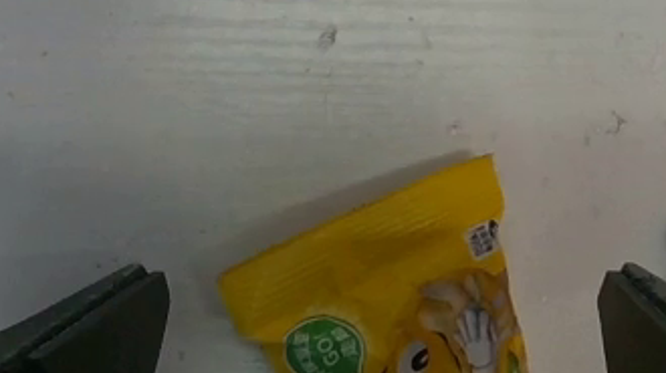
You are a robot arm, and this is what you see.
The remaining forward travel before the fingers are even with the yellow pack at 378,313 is 0.006 metres.
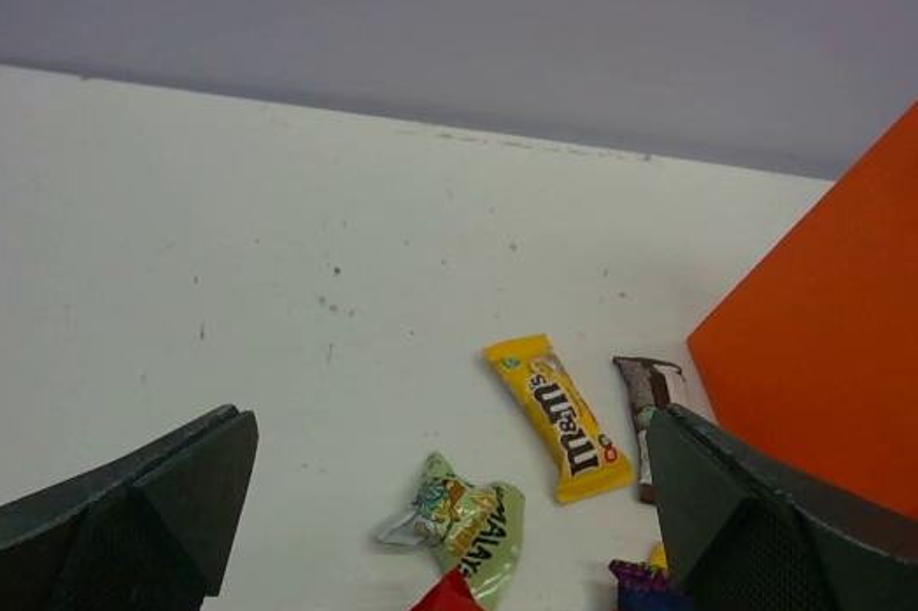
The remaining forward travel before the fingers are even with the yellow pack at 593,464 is 0.178 metres.
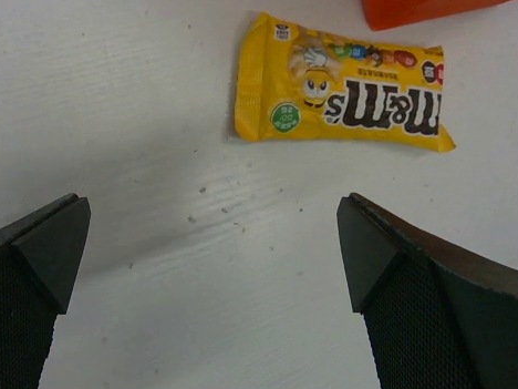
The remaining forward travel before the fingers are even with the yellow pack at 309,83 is 0.091 metres.
